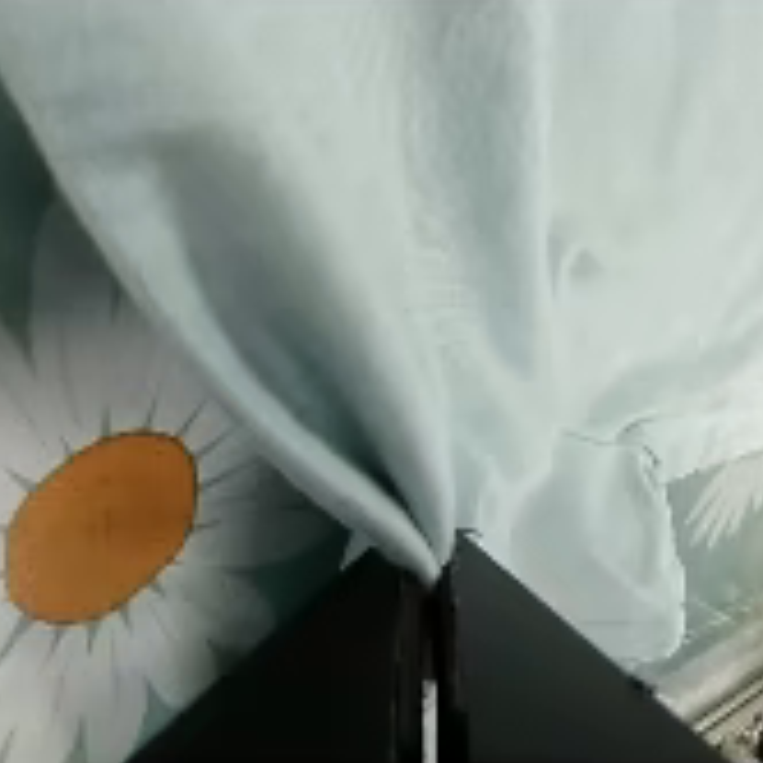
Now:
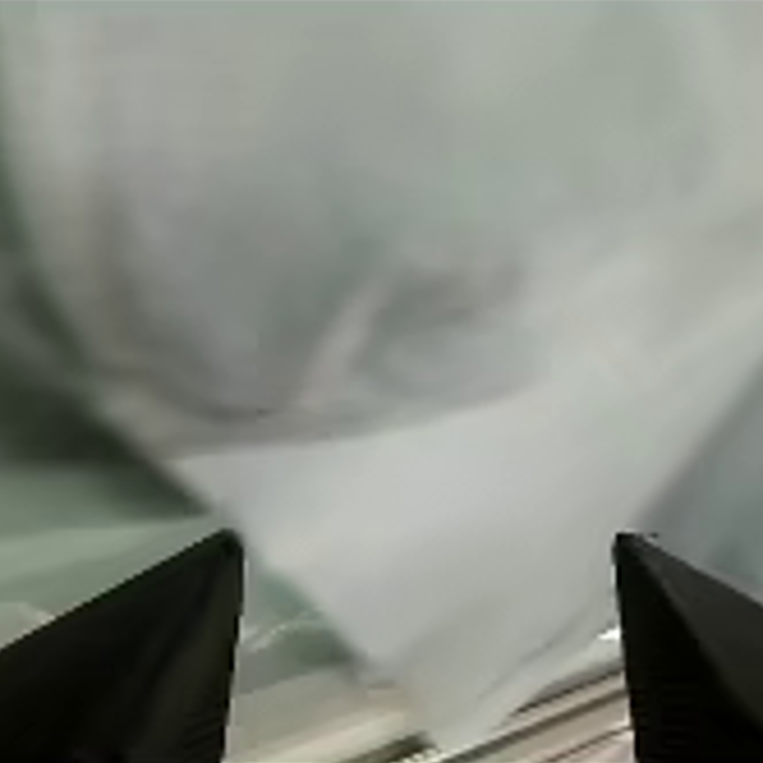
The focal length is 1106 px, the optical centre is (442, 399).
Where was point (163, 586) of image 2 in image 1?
on the gripper
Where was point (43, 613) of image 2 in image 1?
out of view
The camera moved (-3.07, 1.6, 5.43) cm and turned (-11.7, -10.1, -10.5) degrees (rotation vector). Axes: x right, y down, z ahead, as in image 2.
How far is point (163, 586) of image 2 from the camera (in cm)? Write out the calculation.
Same point in image 1: it moves with the camera, so can't triangulate
Depth ~ 9.7 cm
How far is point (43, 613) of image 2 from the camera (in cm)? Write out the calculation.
Same point in image 1: out of view, so can't triangulate
Depth ~ 16.8 cm
